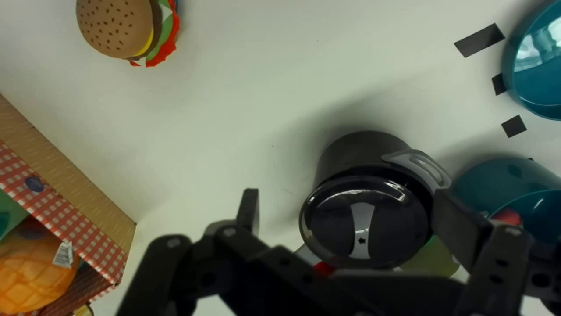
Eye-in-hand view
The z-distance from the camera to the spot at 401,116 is 33.5 centimetres.
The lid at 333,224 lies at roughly 29.0 centimetres from the camera.
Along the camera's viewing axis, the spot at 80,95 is 35.7 centimetres out.
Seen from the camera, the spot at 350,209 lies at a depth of 27.4 centimetres.
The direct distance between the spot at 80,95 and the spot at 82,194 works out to 11.3 centimetres.
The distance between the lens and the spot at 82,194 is 37.3 centimetres.
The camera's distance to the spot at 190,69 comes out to 33.4 centimetres.
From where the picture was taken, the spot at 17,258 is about 30.6 centimetres away.
